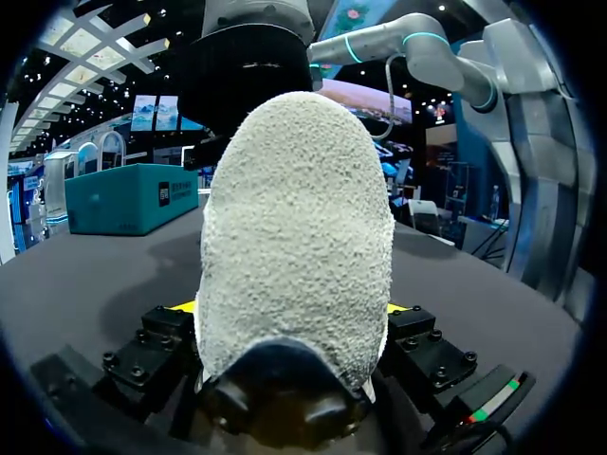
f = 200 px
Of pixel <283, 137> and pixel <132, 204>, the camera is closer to pixel <283, 137>.
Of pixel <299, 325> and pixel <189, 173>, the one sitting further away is pixel <189, 173>.
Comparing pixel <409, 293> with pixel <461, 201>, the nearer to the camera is pixel <409, 293>.
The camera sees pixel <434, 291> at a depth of 17.4 cm.
